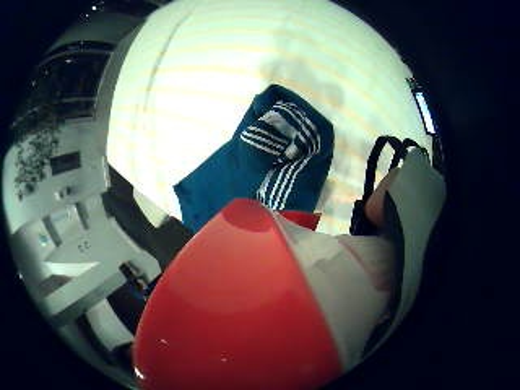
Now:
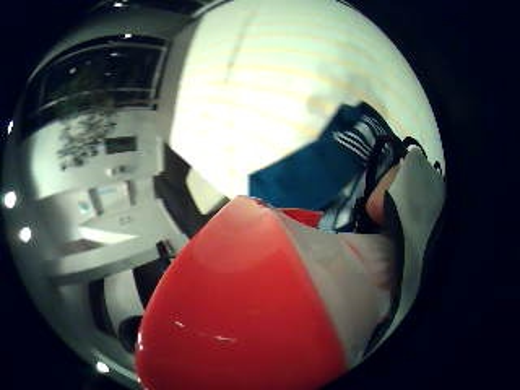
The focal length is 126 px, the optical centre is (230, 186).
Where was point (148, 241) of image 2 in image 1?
[110, 266]
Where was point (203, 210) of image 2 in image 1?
[155, 224]
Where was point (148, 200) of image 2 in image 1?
[101, 221]
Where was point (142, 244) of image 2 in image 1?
[105, 270]
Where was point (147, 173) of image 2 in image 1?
[94, 191]
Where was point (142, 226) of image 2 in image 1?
[100, 251]
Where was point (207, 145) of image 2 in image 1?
[136, 157]
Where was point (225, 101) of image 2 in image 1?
[148, 110]
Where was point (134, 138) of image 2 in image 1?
[77, 154]
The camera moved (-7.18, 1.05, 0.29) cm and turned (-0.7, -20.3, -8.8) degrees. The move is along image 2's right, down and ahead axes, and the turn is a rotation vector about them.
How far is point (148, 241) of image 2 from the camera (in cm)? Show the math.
Same point in image 1: (110, 266)
Lens distortion: too large to triangulate
Depth by eye ≈ 235.8 cm
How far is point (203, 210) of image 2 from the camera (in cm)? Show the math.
Same point in image 1: (155, 224)
Lens distortion: too large to triangulate
Depth by eye ≈ 120.7 cm
